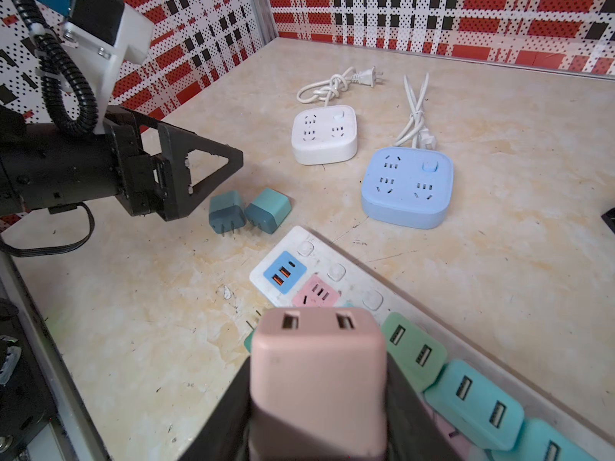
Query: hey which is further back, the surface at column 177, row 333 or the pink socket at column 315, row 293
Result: Depth comparison of the surface at column 177, row 333 and the pink socket at column 315, row 293: the farther is the surface at column 177, row 333.
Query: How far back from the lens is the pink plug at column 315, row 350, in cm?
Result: The distance from the camera to the pink plug at column 315, row 350 is 7.6cm.
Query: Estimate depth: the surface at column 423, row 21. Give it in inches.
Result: The surface at column 423, row 21 has a depth from the camera of 20.5in.
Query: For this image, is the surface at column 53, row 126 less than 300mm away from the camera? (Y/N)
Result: Y
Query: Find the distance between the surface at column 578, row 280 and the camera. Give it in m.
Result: The estimated depth of the surface at column 578, row 280 from the camera is 0.235m.
